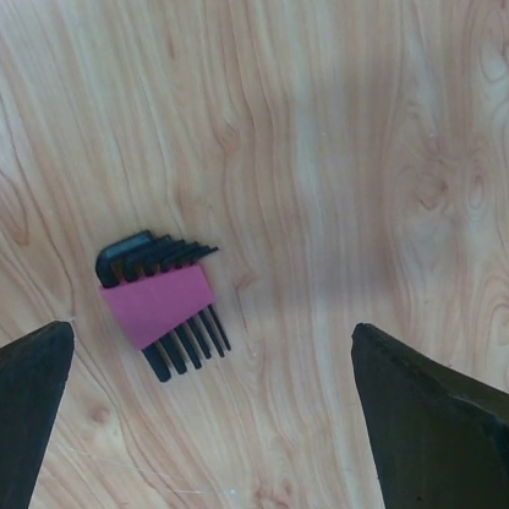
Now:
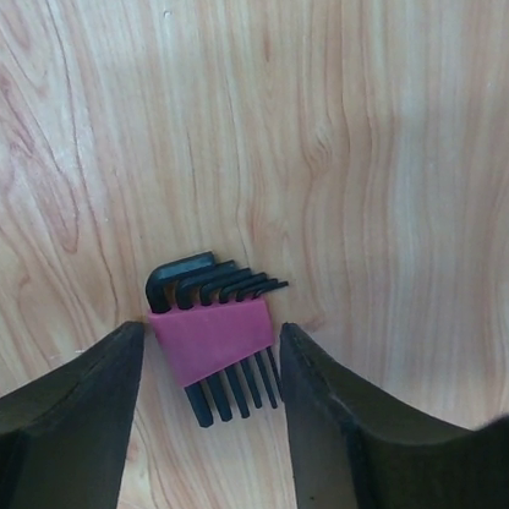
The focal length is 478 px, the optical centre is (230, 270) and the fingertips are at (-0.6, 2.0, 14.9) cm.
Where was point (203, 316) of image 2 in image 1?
[149, 285]
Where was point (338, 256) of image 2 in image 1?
[257, 220]
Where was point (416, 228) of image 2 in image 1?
[319, 188]
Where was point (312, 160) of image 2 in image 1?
[224, 142]
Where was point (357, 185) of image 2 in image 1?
[265, 158]
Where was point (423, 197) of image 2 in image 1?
[322, 162]
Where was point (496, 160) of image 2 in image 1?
[376, 125]
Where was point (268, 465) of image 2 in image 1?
[225, 407]
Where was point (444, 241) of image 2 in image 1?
[344, 197]
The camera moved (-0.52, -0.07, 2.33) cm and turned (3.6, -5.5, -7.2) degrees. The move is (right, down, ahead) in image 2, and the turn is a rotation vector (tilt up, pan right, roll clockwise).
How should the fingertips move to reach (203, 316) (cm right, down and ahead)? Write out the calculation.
Same point in image 1: (149, 285)
Lens distortion: small
With the camera's turn undone = (149, 285) rotated by (-3.6, 5.5, 7.2) degrees = (192, 307)
Parallax in x = 192 - 203 = -11 px
Pixels from centre = 192 - 230 = -38 px
Depth = (focal length * move right - pixels from centre * move ahead) / parallax = (478 * (-0.52) - (-38) * 2.33) / (-11) = (-248.56 - (-88.54)) / (-11) = -160.02 / (-11) = 14.5 cm
Right of the camera = (x - centre x) * depth / focal length = (203 - 230) * 14.5 / 478 = -0.8 cm
Down from the camera = (y - centre y) * depth / focal length = (316 - 270) * 14.5 / 478 = 1.4 cm
From the fingertips = (right, down, depth) - fingertips = (-0.8, 1.4, 14.5) - (-0.6, 2.0, 14.9) = (-0.2, -0.6, -0.4) cm
Between the fingers? yes
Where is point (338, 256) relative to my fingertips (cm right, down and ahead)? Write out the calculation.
Same point in image 1: (257, 220)
Lens distortion: small
With the camera's turn undone = (257, 220) rotated by (-3.6, 5.5, 7.2) degrees = (307, 256)
Parallax in x = 307 - 338 = -31 px
Pixels from centre = 307 - 230 = 77 px
Depth = (focal length * move right - pixels from centre * move ahead) / parallax = (478 * (-0.52) - 77 * 2.33) / (-31) = (-248.56 - 179.41) / (-31) = -427.97 / (-31) = 13.8 cm
Right of the camera = (x - centre x) * depth / focal length = (338 - 230) * 13.8 / 478 = 3.1 cm
Down from the camera = (y - centre y) * depth / focal length = (256 - 270) * 13.8 / 478 = -0.4 cm
From the fingertips = (right, down, depth) - fingertips = (3.1, -0.4, 13.8) - (-0.6, 2.0, 14.9) = (3.7, -2.4, -1.1) cm
Between the fingers? no
